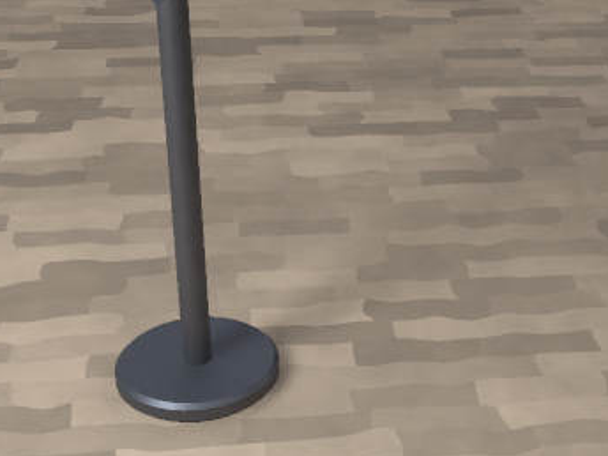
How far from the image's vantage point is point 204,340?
2.743 feet

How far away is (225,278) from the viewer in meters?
0.96

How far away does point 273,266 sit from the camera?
0.97m

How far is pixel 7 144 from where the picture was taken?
116.3 cm

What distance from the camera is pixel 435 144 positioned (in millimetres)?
1146
